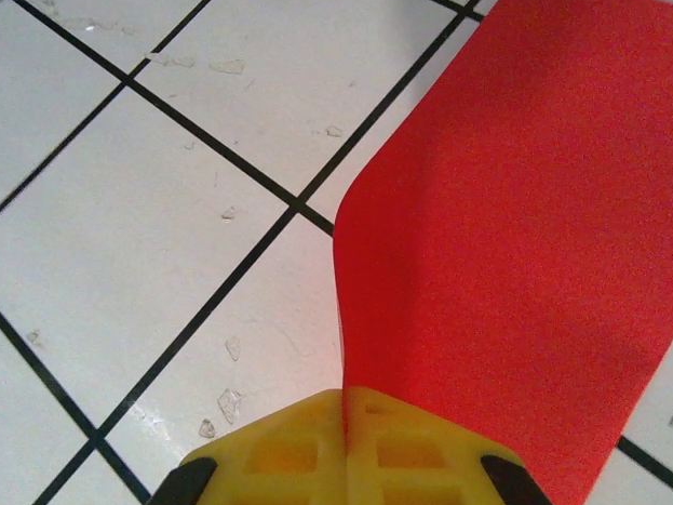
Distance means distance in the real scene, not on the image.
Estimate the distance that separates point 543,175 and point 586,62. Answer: 5 centimetres
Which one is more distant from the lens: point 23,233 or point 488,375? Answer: Point 23,233
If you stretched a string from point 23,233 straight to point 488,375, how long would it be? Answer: 18 centimetres
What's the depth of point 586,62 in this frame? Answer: 14 centimetres
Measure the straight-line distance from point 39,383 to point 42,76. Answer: 14 centimetres
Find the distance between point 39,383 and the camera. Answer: 14 centimetres
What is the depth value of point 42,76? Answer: 19 centimetres
